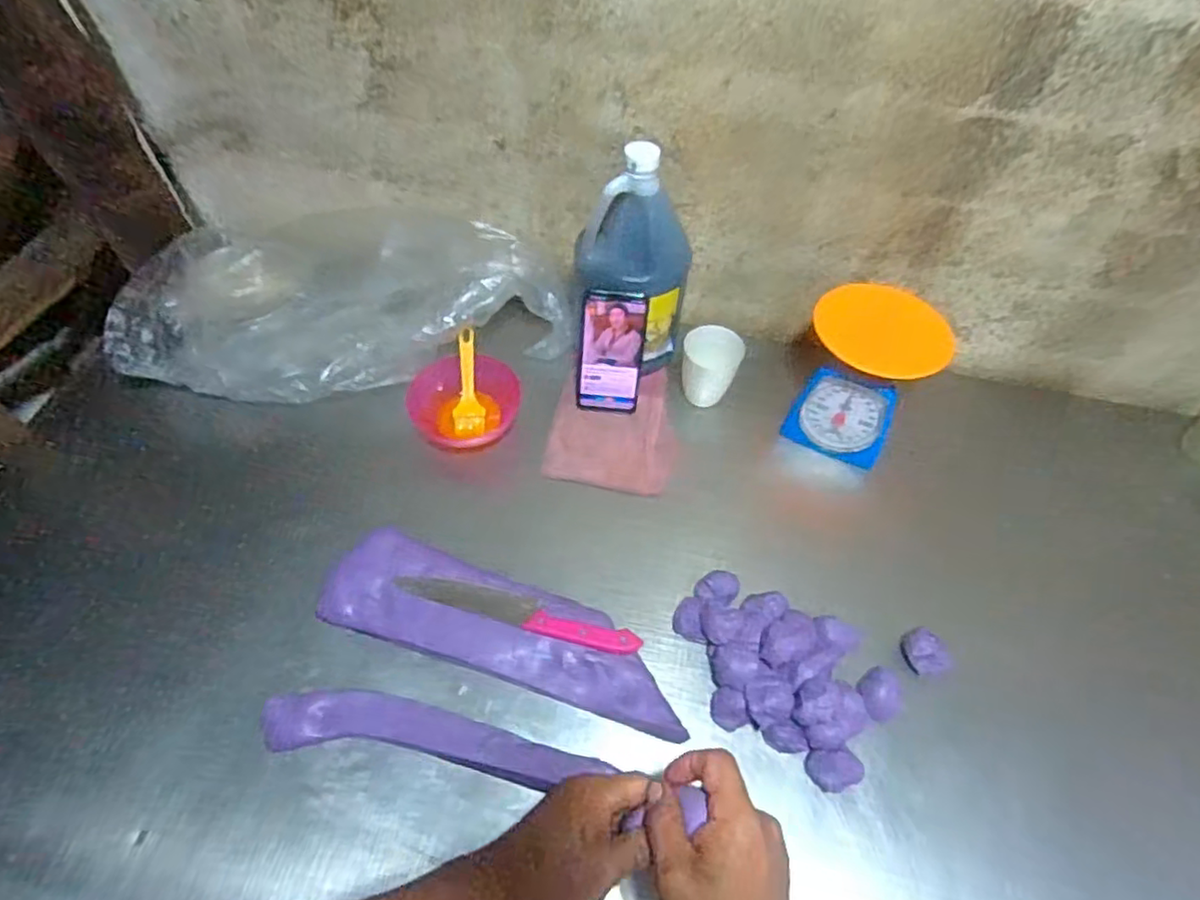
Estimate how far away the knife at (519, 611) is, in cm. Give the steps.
Opposite edges: (402, 577), (639, 650)
Actual size across the line of sight ~ 26.4 cm
Size in pixels = sqrt((639 - 402)**2 + (650 - 577)**2) = 248 px
Focal length ~ 650 px
Depth = focal length * actual size / size in pixels = 650 * 26.4 / 248 = 69.2 cm
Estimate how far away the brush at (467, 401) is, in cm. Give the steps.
Opposite edges: (469, 327), (468, 438)
Actual size across the line of sight ~ 14.6 cm
Size in pixels = sqrt((469 - 468)**2 + (438 - 327)**2) = 111 px
Depth = focal length * actual size / size in pixels = 650 * 14.6 / 111 = 85.5 cm
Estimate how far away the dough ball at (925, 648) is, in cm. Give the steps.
Opposite edges: (900, 652), (949, 652)
Actual size across the line of sight ~ 5.1 cm
Size in pixels = 949 - 900 = 49 px
Depth = focal length * actual size / size in pixels = 650 * 5.1 / 49 = 67.7 cm
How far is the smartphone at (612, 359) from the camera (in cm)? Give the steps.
Opposite edges: (616, 293), (606, 411)
Actual size across the line of sight ~ 15.1 cm
Size in pixels = sqrt((616 - 606)**2 + (411 - 293)**2) = 118 px
Depth = focal length * actual size / size in pixels = 650 * 15.1 / 118 = 83.2 cm
